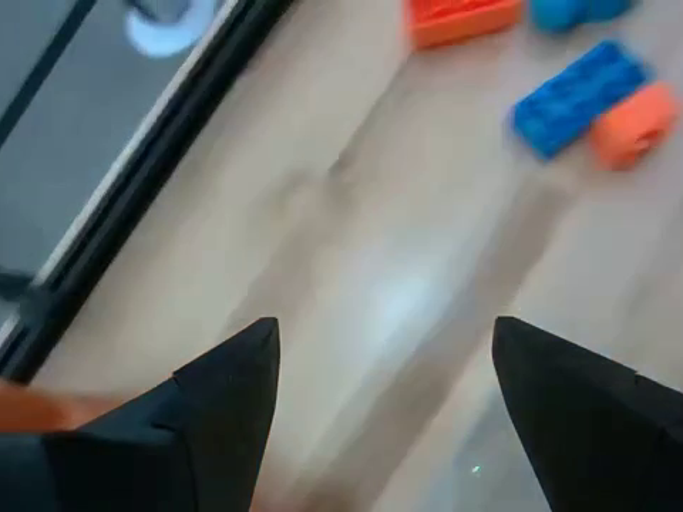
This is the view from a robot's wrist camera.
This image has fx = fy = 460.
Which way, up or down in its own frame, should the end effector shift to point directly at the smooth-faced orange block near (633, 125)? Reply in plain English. In the tool frame, pointing straight at the smooth-faced orange block near (633, 125) requires the gripper to move up.
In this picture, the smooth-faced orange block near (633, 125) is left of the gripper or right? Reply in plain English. Relative to my fingers, the smooth-faced orange block near (633, 125) is on my right.
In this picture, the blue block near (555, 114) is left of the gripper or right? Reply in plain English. Relative to my fingers, the blue block near (555, 114) is on my right.
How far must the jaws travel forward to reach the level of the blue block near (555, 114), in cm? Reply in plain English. Looking down the gripper's axis, the fingertips are behind the blue block near (555, 114) by 15.6 cm.
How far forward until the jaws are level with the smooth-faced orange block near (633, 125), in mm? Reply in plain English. The approach-axis offset between the TCP and the smooth-faced orange block near (633, 125) is 133 mm.
